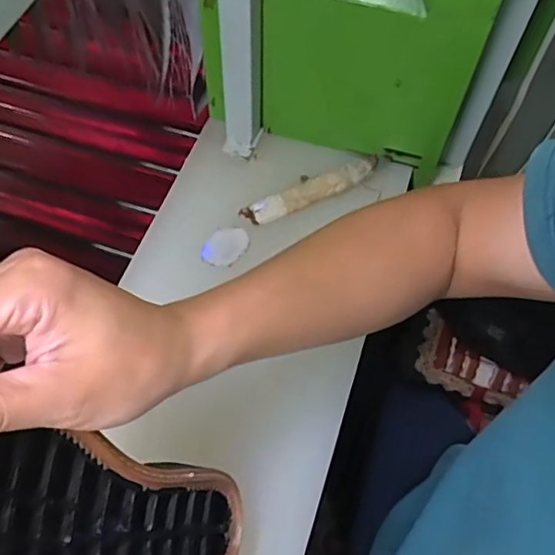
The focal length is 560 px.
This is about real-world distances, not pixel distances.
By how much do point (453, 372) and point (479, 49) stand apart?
1.353 feet

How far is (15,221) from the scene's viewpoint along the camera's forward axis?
60.8cm

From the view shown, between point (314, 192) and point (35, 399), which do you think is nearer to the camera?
point (35, 399)

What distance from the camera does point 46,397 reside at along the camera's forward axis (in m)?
0.227

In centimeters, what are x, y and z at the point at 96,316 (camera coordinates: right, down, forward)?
(-7.9, 1.7, 24.1)

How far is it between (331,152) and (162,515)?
1.422 feet

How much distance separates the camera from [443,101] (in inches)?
23.88

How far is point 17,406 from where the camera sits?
218 mm

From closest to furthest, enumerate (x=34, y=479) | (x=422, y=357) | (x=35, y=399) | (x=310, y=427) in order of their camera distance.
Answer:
1. (x=35, y=399)
2. (x=34, y=479)
3. (x=310, y=427)
4. (x=422, y=357)

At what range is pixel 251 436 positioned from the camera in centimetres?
42.3

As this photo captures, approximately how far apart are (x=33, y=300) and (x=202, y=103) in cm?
47.6

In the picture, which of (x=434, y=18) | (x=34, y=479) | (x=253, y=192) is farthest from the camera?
(x=253, y=192)

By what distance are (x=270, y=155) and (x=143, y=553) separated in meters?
0.441

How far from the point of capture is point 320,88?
24.82 inches

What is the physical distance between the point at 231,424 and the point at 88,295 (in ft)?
0.679

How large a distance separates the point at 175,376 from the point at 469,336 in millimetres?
559

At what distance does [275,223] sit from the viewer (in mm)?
577

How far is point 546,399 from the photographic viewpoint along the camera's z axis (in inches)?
12.29

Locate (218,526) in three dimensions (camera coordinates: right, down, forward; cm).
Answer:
(-4.0, 16.6, 36.7)

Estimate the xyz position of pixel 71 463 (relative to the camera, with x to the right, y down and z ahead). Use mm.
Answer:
(-102, 92, 270)

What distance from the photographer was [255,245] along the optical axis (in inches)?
22.08

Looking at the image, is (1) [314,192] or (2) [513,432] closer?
(2) [513,432]

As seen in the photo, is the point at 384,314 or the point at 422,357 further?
the point at 422,357
